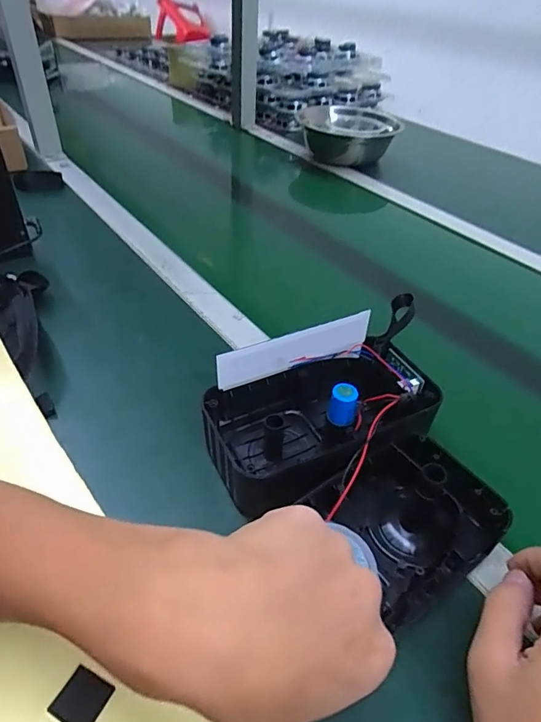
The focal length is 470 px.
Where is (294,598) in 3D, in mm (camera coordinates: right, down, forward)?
(9, 91, 179)

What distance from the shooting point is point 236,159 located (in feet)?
3.83

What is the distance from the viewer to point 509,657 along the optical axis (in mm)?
233

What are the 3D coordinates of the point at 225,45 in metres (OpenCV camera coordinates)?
(-0.104, -0.737, 1.090)

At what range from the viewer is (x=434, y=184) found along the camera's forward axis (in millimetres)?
1223

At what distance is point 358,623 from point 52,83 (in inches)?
68.20

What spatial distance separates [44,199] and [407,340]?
61.1 cm

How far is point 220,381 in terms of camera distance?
1.176ft

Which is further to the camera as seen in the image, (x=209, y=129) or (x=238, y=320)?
(x=209, y=129)

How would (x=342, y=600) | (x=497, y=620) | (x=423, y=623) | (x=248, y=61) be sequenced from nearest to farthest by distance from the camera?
(x=342, y=600), (x=497, y=620), (x=423, y=623), (x=248, y=61)

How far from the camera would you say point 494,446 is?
405 millimetres

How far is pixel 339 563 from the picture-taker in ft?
0.67

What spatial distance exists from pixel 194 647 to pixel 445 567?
0.709ft

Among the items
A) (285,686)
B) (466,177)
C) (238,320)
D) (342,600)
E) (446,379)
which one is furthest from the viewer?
(466,177)

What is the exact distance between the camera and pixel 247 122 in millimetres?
1012

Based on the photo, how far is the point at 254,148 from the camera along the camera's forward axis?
3.622 ft

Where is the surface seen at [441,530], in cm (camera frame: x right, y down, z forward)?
(12.0, 12.0, 33.0)

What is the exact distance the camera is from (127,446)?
0.42m

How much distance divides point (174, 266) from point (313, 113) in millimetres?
559

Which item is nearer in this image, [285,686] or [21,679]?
[285,686]

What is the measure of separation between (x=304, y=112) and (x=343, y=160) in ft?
0.52
